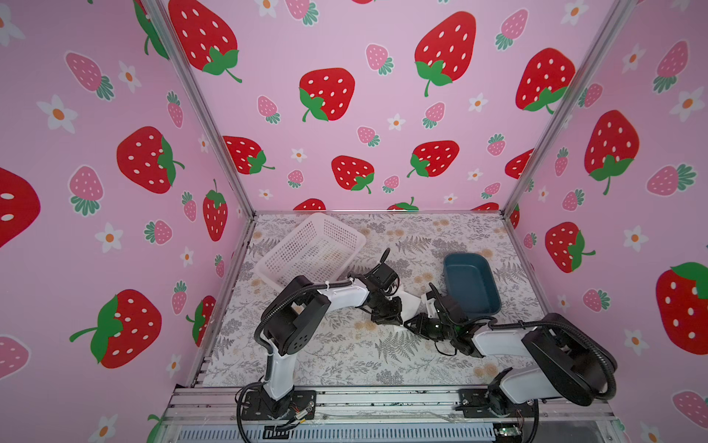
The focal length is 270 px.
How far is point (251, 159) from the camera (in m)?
1.069
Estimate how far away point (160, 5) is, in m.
0.696
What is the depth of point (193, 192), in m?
0.853
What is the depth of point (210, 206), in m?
0.970
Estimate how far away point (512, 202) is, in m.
1.221
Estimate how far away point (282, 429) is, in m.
0.727
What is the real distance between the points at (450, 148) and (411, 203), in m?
0.296
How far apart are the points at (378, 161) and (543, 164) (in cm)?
63.7
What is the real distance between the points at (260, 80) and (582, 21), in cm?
94.3
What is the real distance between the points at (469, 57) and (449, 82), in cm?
8.4
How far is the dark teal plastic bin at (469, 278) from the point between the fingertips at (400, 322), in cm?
32.5
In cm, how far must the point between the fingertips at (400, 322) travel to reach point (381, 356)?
12.2
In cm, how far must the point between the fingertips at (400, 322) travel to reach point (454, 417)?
29.1
